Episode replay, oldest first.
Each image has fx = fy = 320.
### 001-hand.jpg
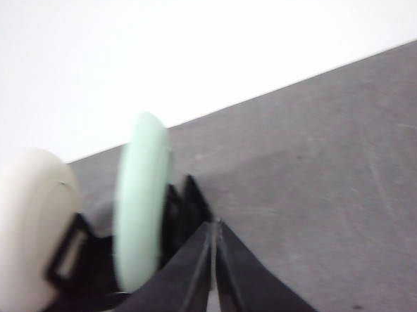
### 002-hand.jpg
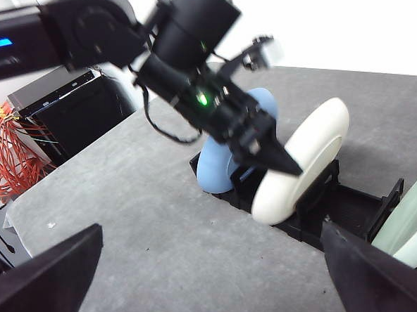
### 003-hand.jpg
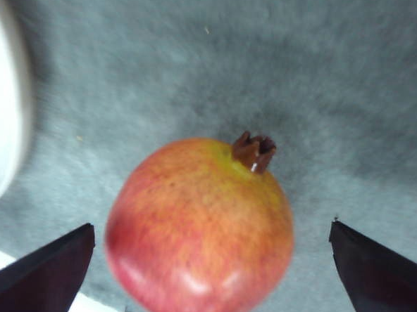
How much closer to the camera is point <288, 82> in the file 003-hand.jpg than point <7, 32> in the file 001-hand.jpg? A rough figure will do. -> 21 inches
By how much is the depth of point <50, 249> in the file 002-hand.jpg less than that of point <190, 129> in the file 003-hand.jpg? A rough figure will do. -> 3 inches
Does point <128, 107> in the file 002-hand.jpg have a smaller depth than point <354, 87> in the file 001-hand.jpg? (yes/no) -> no
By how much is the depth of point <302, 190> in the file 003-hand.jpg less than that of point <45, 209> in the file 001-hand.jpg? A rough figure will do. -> 8 inches
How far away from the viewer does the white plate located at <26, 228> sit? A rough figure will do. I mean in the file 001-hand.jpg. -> 13 inches
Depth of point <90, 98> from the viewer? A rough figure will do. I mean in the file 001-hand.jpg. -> 30 inches
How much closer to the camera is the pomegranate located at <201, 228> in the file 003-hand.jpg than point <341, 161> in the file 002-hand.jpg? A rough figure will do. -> 18 inches
